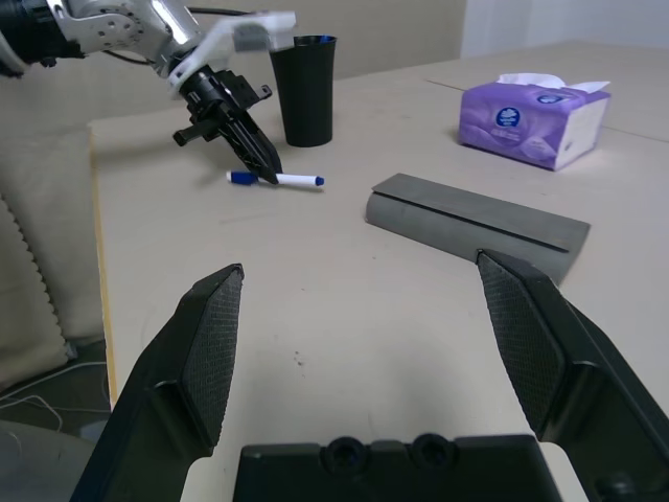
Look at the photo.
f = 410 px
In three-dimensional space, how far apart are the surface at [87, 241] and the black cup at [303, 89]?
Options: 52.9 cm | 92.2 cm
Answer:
92.2 cm
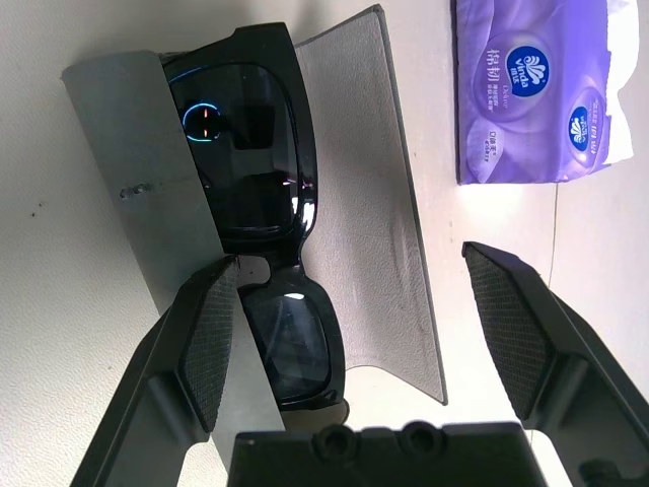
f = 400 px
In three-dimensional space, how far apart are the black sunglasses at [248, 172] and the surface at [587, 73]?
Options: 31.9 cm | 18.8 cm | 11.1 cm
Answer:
18.8 cm
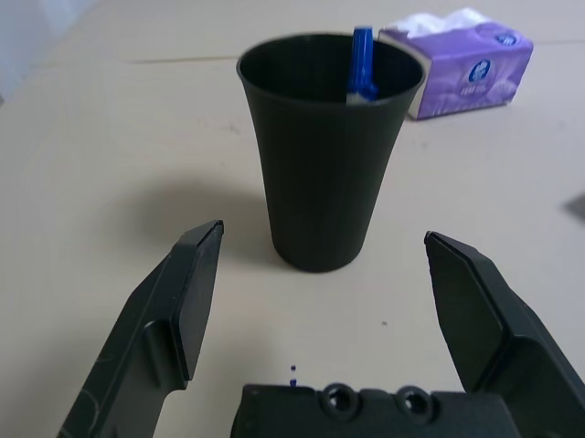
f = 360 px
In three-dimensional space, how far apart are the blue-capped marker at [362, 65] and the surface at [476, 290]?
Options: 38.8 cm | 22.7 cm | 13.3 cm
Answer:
13.3 cm
